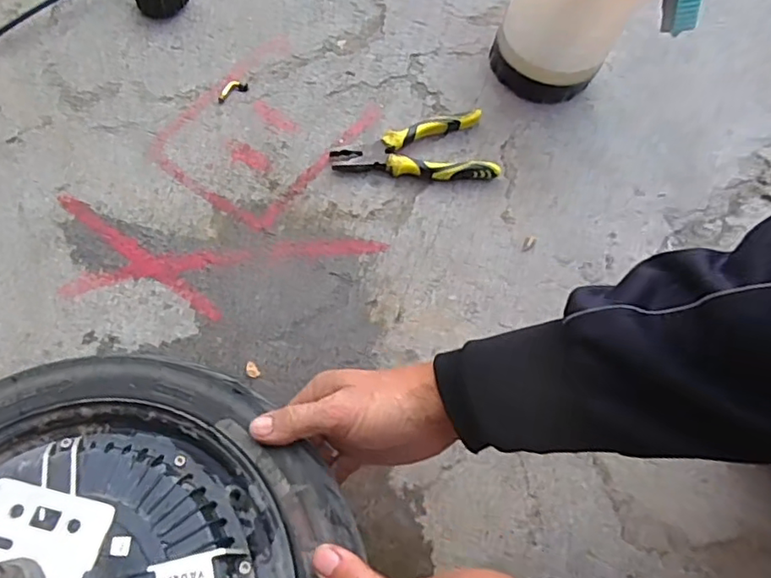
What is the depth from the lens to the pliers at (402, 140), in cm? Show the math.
Edge pixels: (328, 152), (478, 123)
Physical size parallel to the image plane ~ 18.0 cm
Size in pixels = sqrt((478 - 328)**2 + (152 - 123)**2) = 153 px
Focal length ~ 570 px
Distance from the camera = focal length * physical size / size in pixels = 570 * 18.0 / 153 = 67.1 cm
